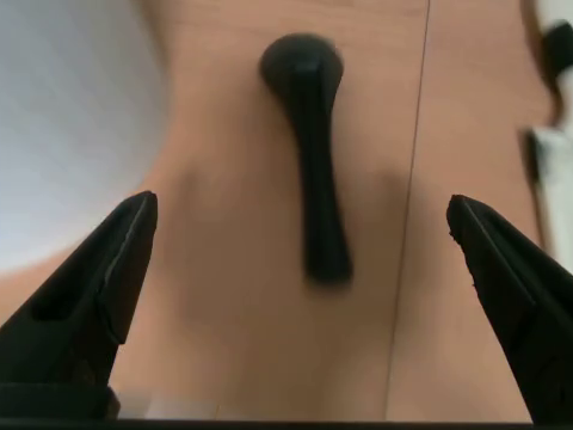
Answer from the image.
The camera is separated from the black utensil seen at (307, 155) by twenty-two centimetres.
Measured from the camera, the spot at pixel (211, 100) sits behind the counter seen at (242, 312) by six centimetres.
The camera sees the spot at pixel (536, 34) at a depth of twenty-eight centimetres.
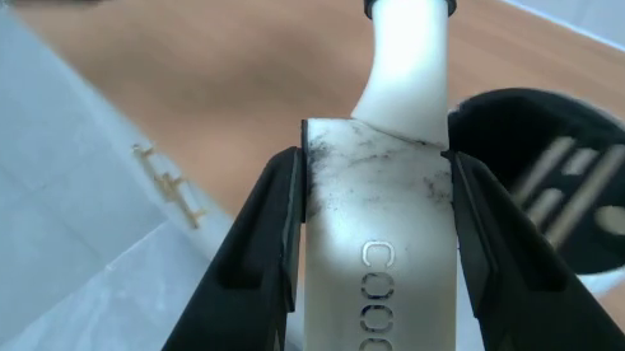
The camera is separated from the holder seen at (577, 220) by twenty-three centimetres.
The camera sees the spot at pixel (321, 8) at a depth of seventy-six centimetres.
